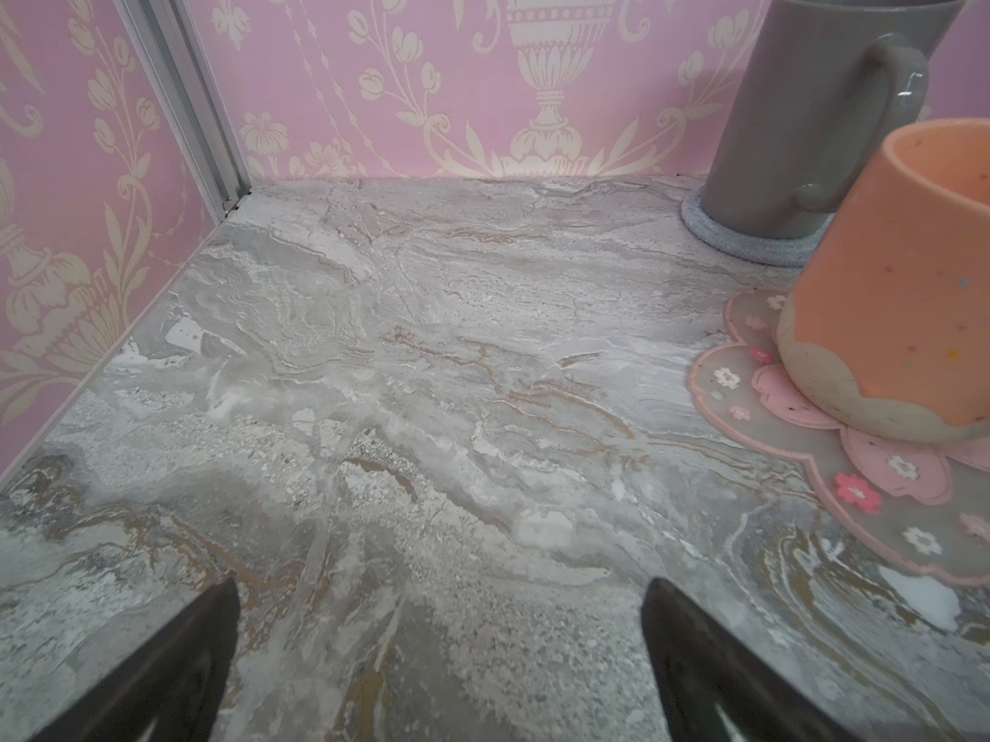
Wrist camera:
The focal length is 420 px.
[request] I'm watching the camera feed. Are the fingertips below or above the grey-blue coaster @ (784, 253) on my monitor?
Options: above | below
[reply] below
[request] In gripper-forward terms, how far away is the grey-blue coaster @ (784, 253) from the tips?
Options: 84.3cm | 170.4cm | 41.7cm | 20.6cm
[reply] 20.6cm
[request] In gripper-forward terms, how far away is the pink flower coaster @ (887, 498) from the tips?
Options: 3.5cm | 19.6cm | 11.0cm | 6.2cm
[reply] 6.2cm
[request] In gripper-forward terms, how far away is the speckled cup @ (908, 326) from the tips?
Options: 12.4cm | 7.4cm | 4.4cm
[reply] 7.4cm
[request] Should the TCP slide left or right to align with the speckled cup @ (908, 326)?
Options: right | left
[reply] right
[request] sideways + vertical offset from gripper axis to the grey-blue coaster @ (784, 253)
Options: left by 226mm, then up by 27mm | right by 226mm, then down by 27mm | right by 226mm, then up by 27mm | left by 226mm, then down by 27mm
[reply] right by 226mm, then up by 27mm
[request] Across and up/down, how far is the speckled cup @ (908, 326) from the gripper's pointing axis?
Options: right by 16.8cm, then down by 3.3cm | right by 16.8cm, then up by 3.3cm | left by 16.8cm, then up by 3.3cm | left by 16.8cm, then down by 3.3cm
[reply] right by 16.8cm, then up by 3.3cm
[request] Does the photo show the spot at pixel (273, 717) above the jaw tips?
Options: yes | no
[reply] no
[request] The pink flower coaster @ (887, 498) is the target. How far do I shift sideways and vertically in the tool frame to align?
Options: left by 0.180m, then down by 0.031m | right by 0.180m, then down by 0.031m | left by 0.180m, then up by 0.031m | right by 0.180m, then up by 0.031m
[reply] right by 0.180m, then down by 0.031m
